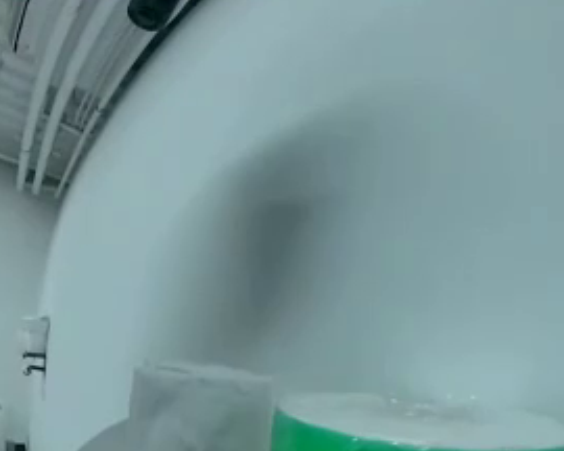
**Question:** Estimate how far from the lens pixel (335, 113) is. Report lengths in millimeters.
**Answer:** 251 mm.

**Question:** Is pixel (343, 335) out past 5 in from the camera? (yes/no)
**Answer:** Yes.

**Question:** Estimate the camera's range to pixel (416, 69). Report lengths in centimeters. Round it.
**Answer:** 21 cm.

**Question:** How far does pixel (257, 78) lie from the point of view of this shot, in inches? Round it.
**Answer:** 16 in.

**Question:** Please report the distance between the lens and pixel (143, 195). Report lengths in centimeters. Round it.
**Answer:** 57 cm.

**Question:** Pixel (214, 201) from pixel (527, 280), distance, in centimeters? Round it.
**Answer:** 29 cm.

